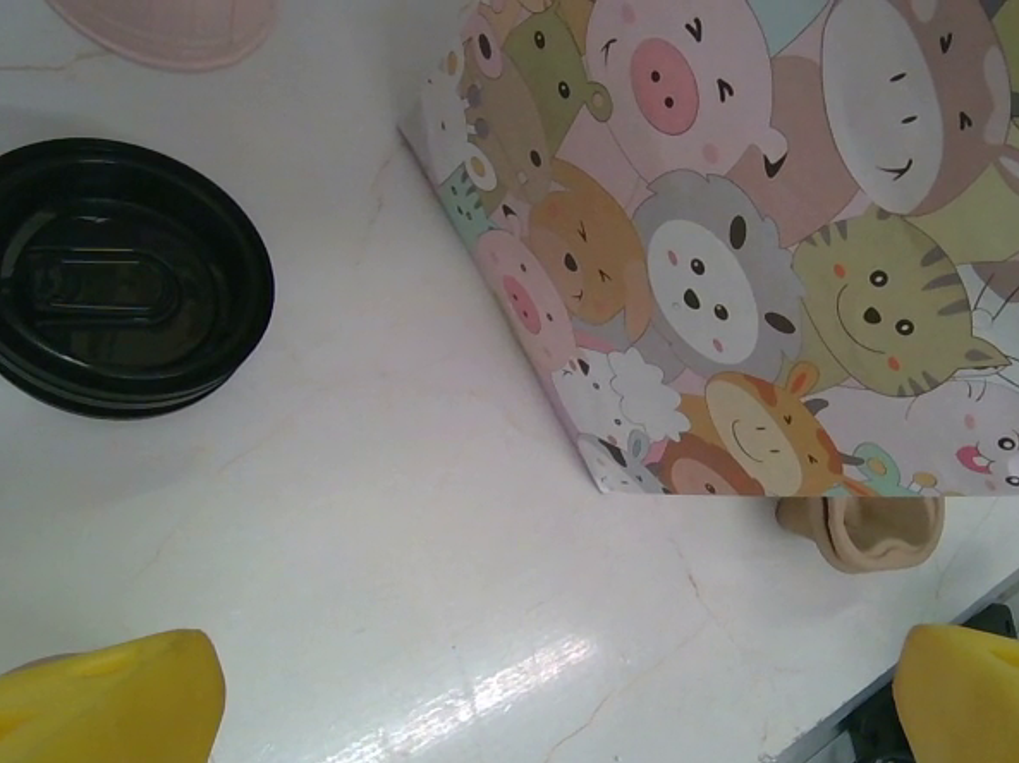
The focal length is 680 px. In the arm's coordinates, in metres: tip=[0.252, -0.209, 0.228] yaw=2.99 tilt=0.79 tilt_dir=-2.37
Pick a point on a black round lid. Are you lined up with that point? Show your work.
Black round lid: at (134, 296)
Going straight down, the gripper lands at: (285, 571)
Offset right in the picture ≈ -0.059 m
Offset up in the picture ≈ 0.097 m
Picture right, in the arm's axes = (cos(yaw), sin(yaw)) = (cos(2.99), sin(2.99)) = (-0.989, 0.151)
Picture up, in the arm's axes = (-sin(yaw), cos(yaw)) = (-0.151, -0.989)
Move = offset right * picture right + offset up * picture up = -0.059 * (-0.989, 0.151) + 0.097 * (-0.151, -0.989) = (0.044, -0.105) m
Target = tip + move = (0.252, -0.209) + (0.044, -0.105) = (0.296, -0.314) m
Length of the move = sqrt(0.044^2 + (-0.105)^2) = 0.114 m
Lined up (within 0.02 m)? 0.114 >= 0.02, so no
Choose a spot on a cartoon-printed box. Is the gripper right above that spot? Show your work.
Cartoon-printed box: at (779, 236)
Going straight down, the gripper lands at: (285, 571)
Offset right in the picture ≈ 0.092 m
Offset up in the picture ≈ 0.095 m
Picture right, in the arm's axes = (cos(yaw), sin(yaw)) = (cos(2.99), sin(2.99)) = (-0.989, 0.151)
Picture up, in the arm's axes = (-sin(yaw), cos(yaw)) = (-0.151, -0.989)
Move = offset right * picture right + offset up * picture up = 0.092 * (-0.989, 0.151) + 0.095 * (-0.151, -0.989) = (-0.105, -0.080) m
Target = tip + move = (0.252, -0.209) + (-0.105, -0.080) = (0.147, -0.289) m
Length of the move = sqrt((-0.105)^2 + (-0.080)^2) = 0.132 m
Lined up (within 0.02 m)? 0.132 >= 0.02, so no
